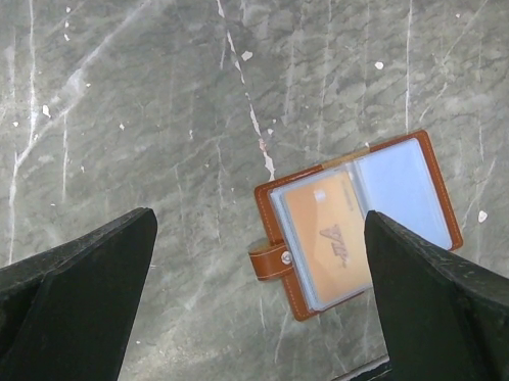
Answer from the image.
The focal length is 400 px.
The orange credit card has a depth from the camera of 29.8 centimeters.
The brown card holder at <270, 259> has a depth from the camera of 28.1 centimeters.
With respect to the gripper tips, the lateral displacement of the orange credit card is 3.7 centimeters to the right.
